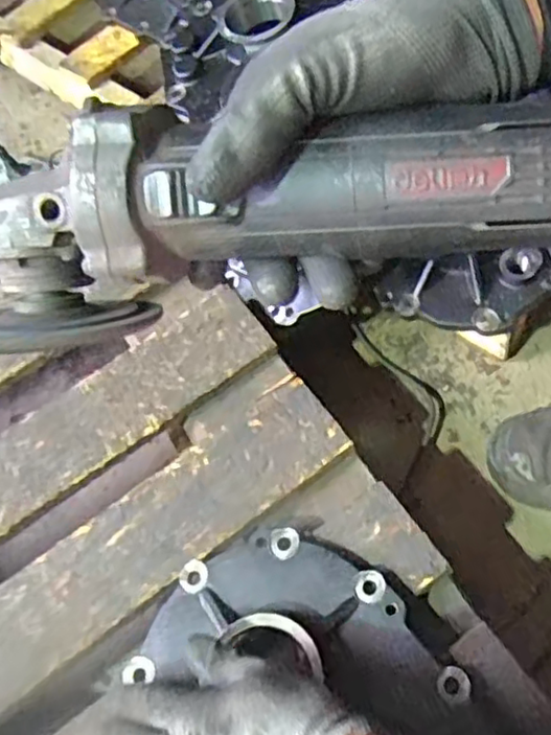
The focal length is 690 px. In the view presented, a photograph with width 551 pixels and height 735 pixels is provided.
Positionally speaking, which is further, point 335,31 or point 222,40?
point 222,40

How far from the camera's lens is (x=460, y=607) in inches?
20.71

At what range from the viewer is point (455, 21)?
24.8 cm

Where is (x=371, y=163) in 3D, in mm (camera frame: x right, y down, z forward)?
(37, -77, 253)

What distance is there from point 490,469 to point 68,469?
39.5 cm

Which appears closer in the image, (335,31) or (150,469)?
(335,31)

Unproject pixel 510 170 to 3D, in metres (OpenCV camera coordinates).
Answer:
(0.088, -0.073, 0.244)

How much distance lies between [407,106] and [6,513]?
20.24 inches

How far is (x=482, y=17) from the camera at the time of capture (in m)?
0.252

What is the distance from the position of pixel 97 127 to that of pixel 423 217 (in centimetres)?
12.9

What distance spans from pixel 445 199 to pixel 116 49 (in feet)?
2.796

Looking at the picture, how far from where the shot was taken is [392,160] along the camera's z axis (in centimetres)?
25.1

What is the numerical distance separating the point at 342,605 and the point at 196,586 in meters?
0.115

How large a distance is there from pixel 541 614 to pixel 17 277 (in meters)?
0.543

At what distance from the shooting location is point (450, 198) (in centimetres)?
25.2

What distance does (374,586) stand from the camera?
52.8cm

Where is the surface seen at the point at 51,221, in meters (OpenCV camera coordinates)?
(-0.086, -0.057, 0.270)

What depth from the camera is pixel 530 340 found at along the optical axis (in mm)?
738

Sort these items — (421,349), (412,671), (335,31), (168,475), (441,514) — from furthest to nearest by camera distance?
(421,349) > (441,514) > (168,475) > (412,671) > (335,31)

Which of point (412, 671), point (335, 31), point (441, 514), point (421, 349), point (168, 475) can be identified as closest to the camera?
point (335, 31)

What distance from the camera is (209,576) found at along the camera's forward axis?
558mm

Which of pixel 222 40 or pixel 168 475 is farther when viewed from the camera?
pixel 222 40

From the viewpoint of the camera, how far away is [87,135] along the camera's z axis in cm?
26.3
